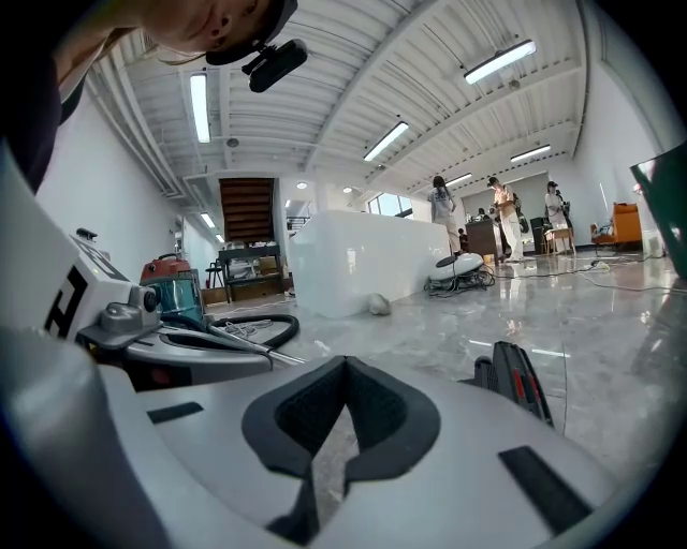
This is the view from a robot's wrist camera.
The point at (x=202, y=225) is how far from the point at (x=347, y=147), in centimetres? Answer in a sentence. Between the point at (x=347, y=147) and the point at (x=202, y=225), the distance is 509.3 centimetres.
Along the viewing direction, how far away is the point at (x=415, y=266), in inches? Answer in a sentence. The point at (x=415, y=266) appears at a camera distance of 45.2 inches.
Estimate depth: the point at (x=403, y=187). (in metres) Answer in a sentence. The estimated depth of the point at (x=403, y=187) from the camera is 4.932 metres.
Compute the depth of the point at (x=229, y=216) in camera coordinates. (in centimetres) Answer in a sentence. Relative to the camera, the point at (x=229, y=216) sits at a depth of 363.1 centimetres.
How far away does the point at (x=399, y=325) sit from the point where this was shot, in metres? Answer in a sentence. Relative to the camera, the point at (x=399, y=325) sits at a depth of 0.582 metres.
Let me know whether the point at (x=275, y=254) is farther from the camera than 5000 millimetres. nope
